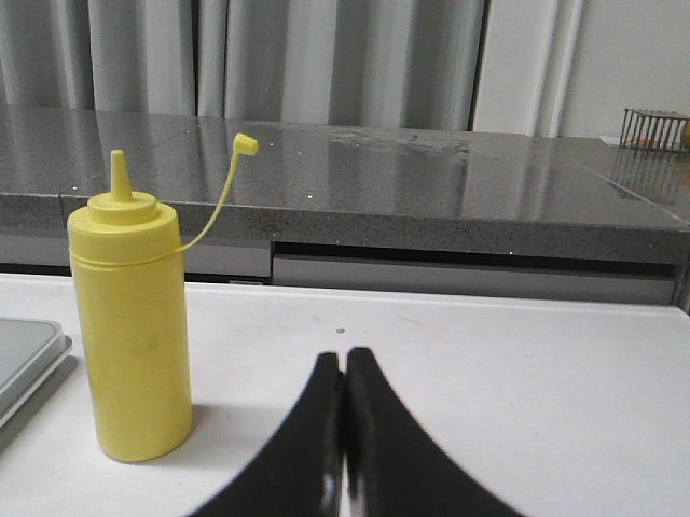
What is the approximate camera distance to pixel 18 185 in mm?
595

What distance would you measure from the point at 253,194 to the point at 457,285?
256 millimetres

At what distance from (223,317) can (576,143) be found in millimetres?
817

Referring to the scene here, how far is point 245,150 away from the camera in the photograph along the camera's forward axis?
0.271m

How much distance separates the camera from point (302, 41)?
1116 millimetres

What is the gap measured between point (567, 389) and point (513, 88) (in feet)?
2.605

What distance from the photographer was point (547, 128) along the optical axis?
110.3 centimetres

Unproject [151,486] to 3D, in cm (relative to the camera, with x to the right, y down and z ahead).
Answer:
(-11.8, 14.9, 33.2)

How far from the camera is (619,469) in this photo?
0.366 metres

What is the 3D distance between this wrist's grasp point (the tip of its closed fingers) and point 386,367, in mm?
359

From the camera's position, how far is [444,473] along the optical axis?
70 mm

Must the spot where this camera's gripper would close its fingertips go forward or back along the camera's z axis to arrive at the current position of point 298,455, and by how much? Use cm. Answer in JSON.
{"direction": "back", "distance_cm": 4.2}

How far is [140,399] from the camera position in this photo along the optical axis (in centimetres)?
33.2

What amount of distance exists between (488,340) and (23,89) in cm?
110.6

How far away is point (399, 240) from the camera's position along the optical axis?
1.880 ft

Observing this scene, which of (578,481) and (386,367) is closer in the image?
(578,481)

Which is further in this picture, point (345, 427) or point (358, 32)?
point (358, 32)

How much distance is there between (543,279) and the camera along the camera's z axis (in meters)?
0.601

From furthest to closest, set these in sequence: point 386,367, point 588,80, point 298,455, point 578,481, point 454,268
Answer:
point 588,80
point 454,268
point 386,367
point 578,481
point 298,455

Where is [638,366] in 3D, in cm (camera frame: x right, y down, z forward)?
(26.9, 10.9, 48.4)

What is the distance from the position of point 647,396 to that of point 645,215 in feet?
0.800

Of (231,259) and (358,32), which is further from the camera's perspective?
(358,32)

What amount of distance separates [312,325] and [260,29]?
0.784 m

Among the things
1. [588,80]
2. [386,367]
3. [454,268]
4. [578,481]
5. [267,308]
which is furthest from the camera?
[588,80]

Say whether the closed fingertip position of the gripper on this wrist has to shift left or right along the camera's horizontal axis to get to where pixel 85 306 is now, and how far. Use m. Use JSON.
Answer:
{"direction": "left", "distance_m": 0.151}

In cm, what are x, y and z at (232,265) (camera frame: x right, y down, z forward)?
(-12.6, 2.2, 60.9)

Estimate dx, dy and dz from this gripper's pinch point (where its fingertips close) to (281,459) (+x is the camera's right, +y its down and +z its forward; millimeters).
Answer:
(-11, -3, -43)
